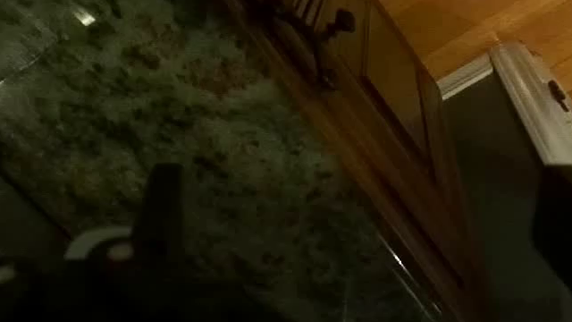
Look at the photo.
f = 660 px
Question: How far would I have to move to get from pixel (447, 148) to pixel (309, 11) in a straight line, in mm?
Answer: Approximately 447 millimetres

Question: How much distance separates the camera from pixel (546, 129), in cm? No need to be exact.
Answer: Approximately 100 centimetres

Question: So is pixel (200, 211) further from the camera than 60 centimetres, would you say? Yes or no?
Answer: No

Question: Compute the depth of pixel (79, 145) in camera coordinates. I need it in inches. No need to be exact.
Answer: Approximately 18 inches

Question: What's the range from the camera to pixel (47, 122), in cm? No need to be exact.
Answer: Approximately 45 centimetres

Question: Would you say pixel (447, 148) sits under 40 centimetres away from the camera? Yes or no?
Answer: No

